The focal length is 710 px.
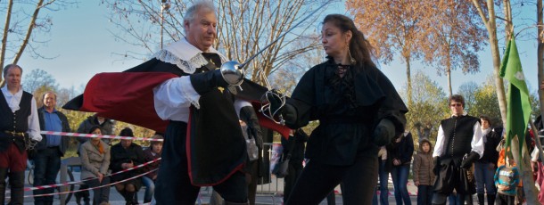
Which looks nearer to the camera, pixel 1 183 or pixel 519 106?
pixel 519 106

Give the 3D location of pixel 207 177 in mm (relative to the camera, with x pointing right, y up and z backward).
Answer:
(-394, -459, -4297)

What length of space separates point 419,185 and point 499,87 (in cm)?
336

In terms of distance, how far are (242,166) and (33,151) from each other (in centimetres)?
512

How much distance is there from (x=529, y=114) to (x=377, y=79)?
8.36 ft

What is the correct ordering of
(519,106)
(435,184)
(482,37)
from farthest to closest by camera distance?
(482,37)
(435,184)
(519,106)

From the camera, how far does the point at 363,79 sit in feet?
15.2

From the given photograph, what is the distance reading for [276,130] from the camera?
20.1ft

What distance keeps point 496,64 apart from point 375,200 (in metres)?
3.29

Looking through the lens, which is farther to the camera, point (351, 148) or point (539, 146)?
point (539, 146)

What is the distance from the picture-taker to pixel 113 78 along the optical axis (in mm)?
4672

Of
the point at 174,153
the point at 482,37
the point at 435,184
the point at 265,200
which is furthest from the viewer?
the point at 482,37

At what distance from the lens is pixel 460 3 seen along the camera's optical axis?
28.2 m

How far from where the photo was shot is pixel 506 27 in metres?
8.52

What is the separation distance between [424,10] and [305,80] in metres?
25.7

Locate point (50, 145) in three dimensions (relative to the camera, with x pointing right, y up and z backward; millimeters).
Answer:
(-3077, -601, -9797)

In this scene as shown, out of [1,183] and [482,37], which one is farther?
[482,37]

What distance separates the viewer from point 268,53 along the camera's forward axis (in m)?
15.1

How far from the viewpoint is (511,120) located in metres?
6.84

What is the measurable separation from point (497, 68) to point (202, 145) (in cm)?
553

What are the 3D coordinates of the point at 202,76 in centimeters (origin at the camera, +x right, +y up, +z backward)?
(-40, 15, -405)

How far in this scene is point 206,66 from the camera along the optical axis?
4.59 metres

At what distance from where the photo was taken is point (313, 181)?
4582mm
